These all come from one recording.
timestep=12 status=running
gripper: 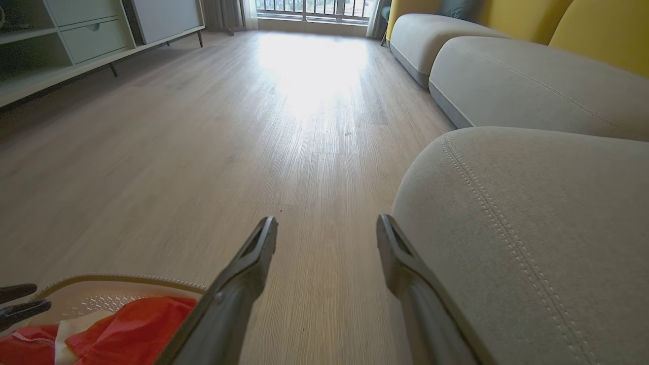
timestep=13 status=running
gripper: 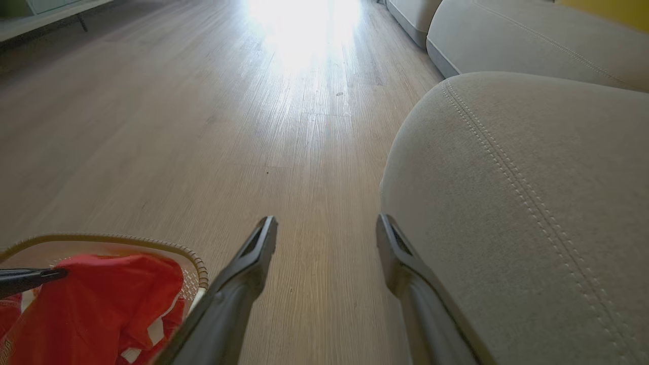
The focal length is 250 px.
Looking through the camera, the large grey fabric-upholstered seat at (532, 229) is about 17 cm away.
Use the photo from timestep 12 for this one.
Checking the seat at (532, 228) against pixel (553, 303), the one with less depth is pixel (553, 303).
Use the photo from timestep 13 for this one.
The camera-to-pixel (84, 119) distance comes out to 79 cm.
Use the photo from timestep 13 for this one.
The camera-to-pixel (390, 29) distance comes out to 183 cm.
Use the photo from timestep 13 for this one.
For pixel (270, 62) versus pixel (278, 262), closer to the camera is pixel (278, 262).
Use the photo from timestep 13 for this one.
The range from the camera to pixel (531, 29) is 68 cm.
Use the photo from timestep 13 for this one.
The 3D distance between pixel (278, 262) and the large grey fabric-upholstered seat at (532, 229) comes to 42 cm.
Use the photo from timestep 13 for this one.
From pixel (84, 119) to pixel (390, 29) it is 188 cm.
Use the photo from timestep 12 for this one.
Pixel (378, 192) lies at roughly 80 cm from the camera.
